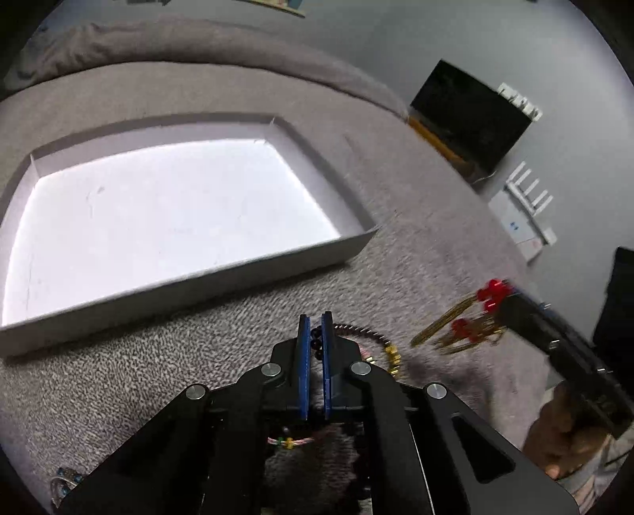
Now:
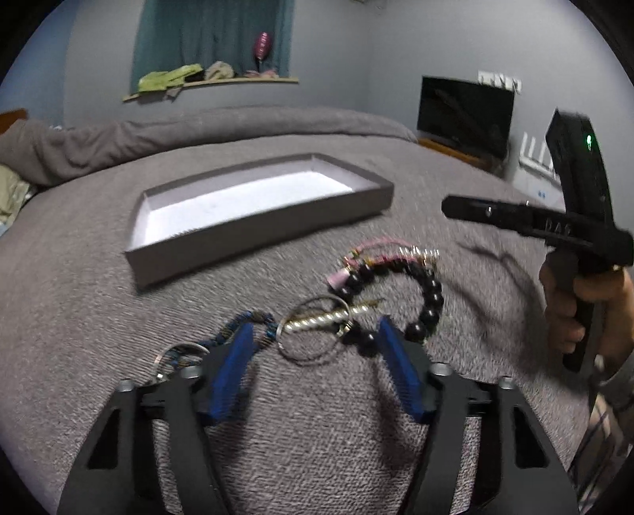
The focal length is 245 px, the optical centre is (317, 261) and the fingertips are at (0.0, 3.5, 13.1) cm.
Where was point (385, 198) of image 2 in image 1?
[357, 245]
